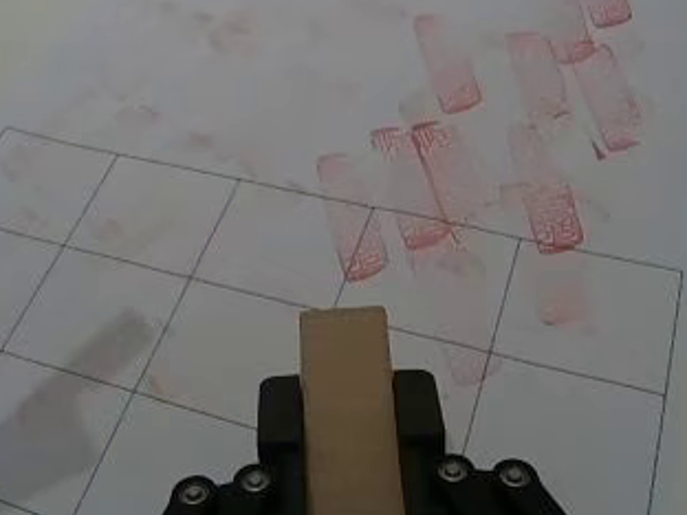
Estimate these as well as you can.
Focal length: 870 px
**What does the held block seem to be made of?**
Wood

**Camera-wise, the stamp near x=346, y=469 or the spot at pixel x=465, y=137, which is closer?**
the stamp near x=346, y=469

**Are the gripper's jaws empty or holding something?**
They are holding a block.

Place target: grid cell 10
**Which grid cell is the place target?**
Grid cell 10

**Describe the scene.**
A black gripper holds a plain tan block over a white surface marked with a thin dark grid. Several faded red stamp marks are scattered across the upper right, and there are faint smudges on the left. A grey shadow falls across the lower left.

